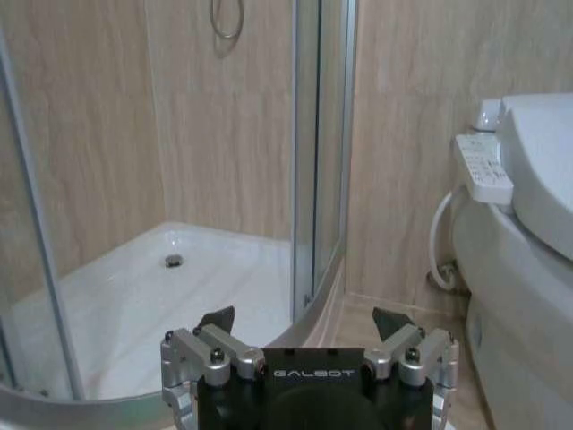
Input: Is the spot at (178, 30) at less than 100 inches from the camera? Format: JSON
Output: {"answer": true}
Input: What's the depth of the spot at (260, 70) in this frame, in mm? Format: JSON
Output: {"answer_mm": 1130}
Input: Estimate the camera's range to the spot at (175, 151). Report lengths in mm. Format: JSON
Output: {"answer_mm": 1340}
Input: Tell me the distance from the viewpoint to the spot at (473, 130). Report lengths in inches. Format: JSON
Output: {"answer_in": 32.0}
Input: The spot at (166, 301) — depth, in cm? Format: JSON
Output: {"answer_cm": 101.8}
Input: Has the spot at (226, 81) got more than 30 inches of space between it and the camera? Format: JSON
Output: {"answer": true}
